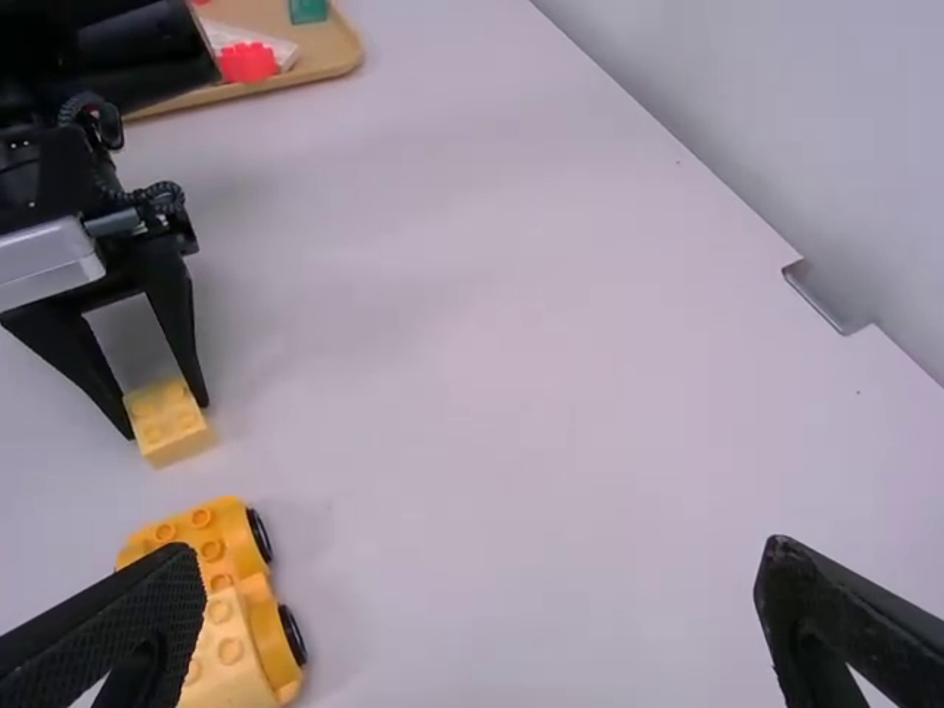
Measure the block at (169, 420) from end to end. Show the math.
Actual size ≈ 4.1 cm
Edge pixels: (156, 385), (184, 459)
Size in the image = sqrt((184 - 156)^2 + (459 - 385)^2) = 79 px
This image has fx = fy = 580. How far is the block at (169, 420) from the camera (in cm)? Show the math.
Depth = focal length * actual size / size in the image = 580 * 4.1 / 79 = 30.1 cm
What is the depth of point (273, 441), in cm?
31.1
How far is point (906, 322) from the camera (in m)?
0.406
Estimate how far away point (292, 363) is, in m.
0.338
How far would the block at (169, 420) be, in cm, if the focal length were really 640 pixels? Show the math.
Depth = focal length * actual size / size in the image = 640 * 4.1 / 79 = 33.2 cm
